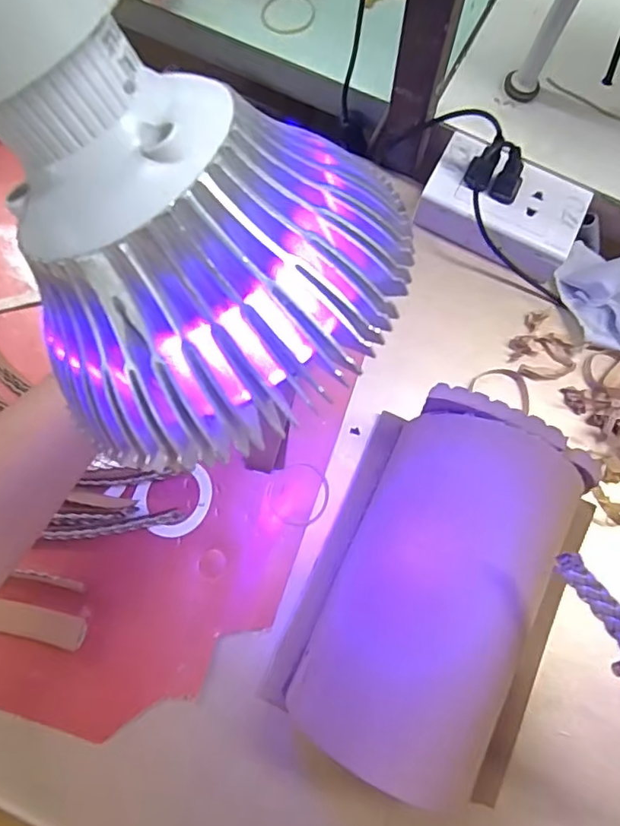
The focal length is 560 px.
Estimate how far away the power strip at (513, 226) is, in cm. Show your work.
Endpoints: (430, 175), (574, 242)
Physical size ≈ 12.7 cm
Size in the image = √((574 - 430)² + (242 - 175)²) = 159 px
Depth = focal length × physical size / size in the image = 560 × 12.7 / 159 = 44.7 cm
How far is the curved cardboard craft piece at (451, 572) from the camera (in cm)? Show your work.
Endpoints: (500, 400), (370, 786)
Physical size ≈ 24.0 cm
Size in the image = √((500 - 370)² + (786 - 400)²) = 407 px
Depth = focal length × physical size / size in the image = 560 × 24.0 / 407 = 33.0 cm
